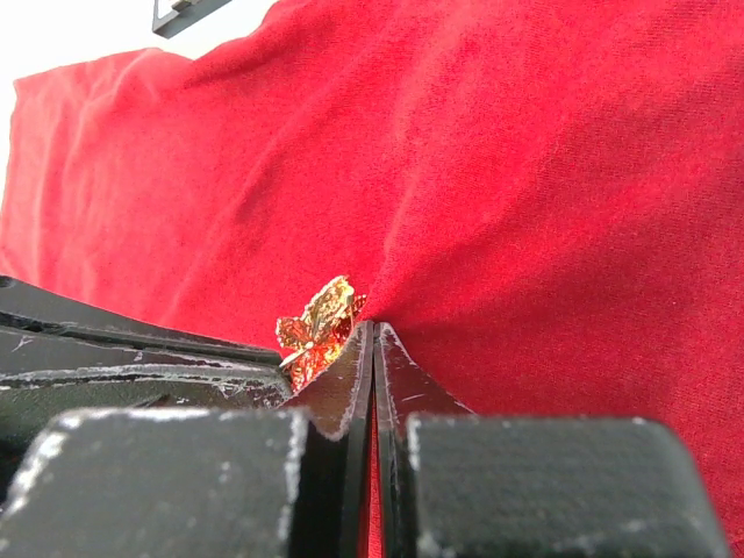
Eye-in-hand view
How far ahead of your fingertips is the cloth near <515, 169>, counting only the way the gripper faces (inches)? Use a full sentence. The approach-axis offset between the TCP and the cloth near <515, 169> is 1.0 in.
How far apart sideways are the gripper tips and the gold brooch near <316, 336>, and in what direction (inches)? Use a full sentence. Taken left-right from the claw, the gold brooch near <316, 336> is located 0.7 in to the left.
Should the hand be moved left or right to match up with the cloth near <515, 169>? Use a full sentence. With respect to the fingers, the cloth near <515, 169> is located on the right.
